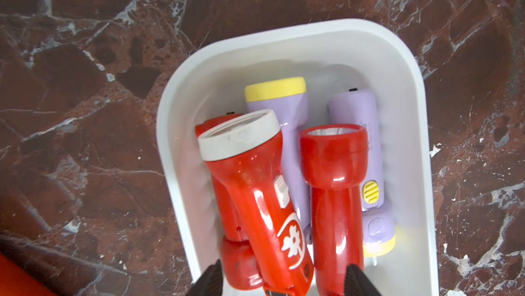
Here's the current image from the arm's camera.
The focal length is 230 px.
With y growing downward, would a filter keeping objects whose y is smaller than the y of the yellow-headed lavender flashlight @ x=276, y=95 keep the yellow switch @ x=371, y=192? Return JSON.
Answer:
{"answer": "no"}
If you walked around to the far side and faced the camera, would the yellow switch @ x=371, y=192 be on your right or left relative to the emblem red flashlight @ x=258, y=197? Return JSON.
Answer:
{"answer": "left"}
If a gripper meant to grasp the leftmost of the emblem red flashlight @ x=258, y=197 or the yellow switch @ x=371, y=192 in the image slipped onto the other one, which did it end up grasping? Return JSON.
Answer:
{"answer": "the yellow switch"}
